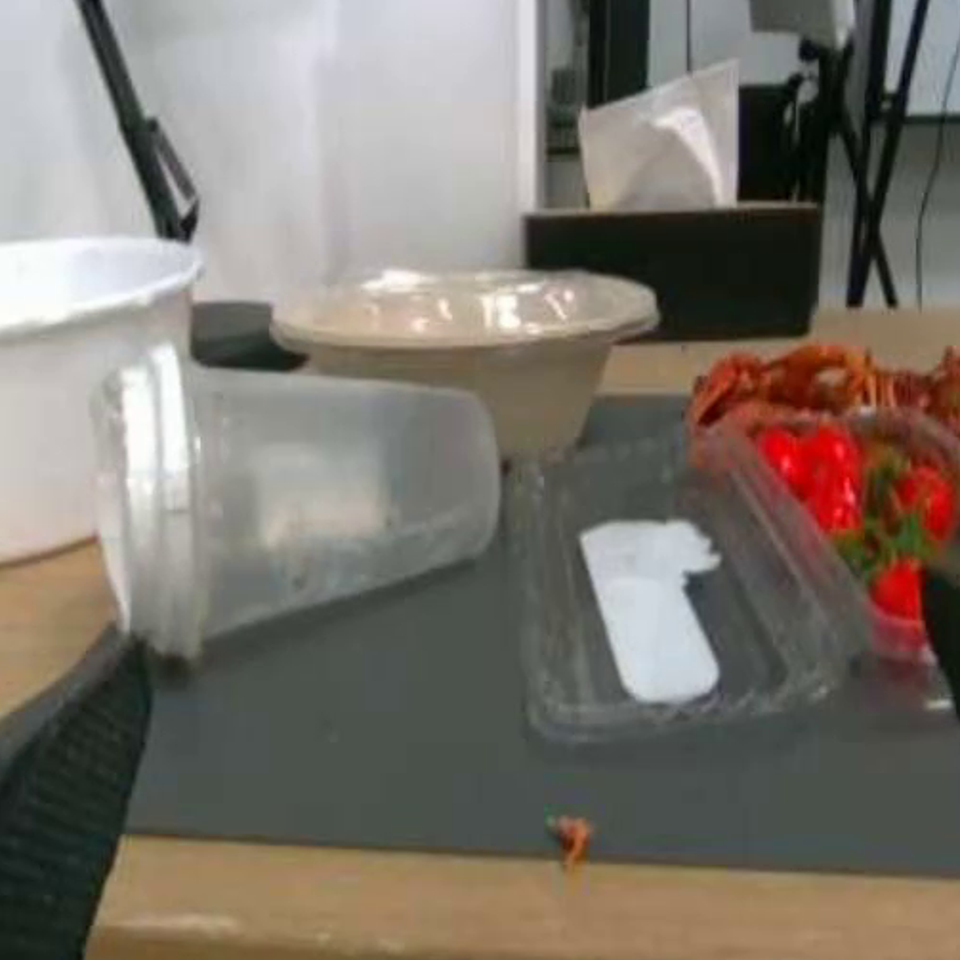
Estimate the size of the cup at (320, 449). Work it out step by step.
Physical size ≈ 15.7 cm
Opposite edges: (100, 529), (470, 395)
Apparent size = √((470 - 100)² + (529 - 395)²) = 394 px
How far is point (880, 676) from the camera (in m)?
0.32
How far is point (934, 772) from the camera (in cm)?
28.9
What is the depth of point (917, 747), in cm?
29.9
